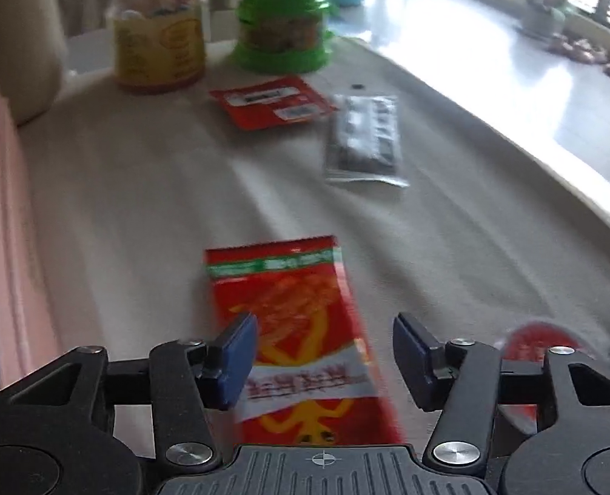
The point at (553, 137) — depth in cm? 139.4 cm
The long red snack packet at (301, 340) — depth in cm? 17.2 cm
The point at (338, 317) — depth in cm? 17.8 cm
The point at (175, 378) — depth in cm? 8.6 cm
